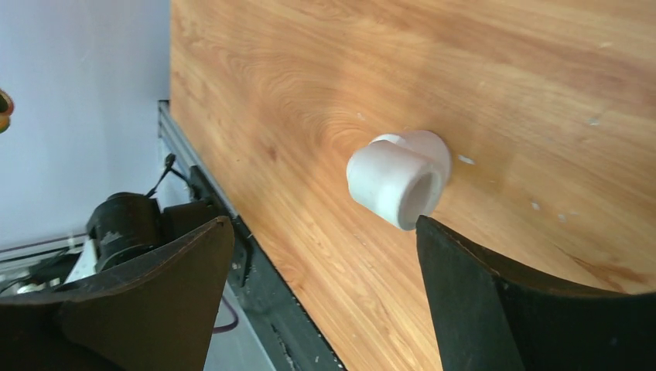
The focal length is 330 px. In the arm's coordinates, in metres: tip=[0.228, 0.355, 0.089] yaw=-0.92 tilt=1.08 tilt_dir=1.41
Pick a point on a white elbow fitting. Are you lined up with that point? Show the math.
White elbow fitting: pixel (398, 178)
Spot straight below the gripper: (419, 199)
Offset right in the image ≈ 0.025 m (as if seen from straight overhead; perspective puts the point's pixel left of the landing spot)
Offset up in the image ≈ 0.021 m
Image right, in the arm's axes = (cos(yaw), sin(yaw)) = (cos(-0.92), sin(-0.92)) = (0.606, -0.796)
Image up, in the arm's axes = (-sin(yaw), cos(yaw)) = (0.796, 0.606)
Move = offset right × image right + offset up × image up = 0.025 × (0.606, -0.796) + 0.021 × (0.796, 0.606) = (0.032, -0.007) m
Target = tip + move = (0.228, 0.355) + (0.032, -0.007) = (0.260, 0.348) m
Distance to move = √(0.032² + (-0.007)²) = 0.033 m
Lined up (within 0.02 m)? 0.033 ≥ 0.02, so no
